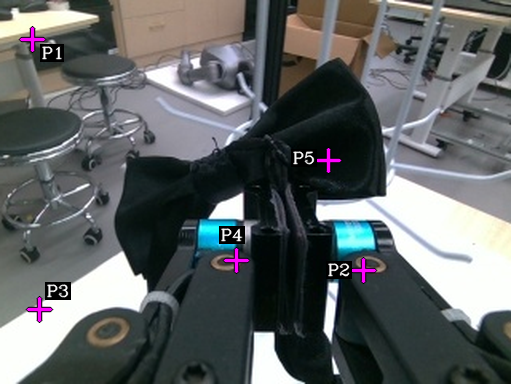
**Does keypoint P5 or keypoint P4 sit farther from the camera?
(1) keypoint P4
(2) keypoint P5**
(2)

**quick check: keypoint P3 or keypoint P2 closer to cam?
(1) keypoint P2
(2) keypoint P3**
(1)

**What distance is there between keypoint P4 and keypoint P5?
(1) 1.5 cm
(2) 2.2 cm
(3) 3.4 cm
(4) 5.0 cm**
(4)

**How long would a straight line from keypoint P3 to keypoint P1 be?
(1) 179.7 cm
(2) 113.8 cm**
(2)

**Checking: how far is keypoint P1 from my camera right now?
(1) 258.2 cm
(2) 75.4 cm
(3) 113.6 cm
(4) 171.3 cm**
(3)

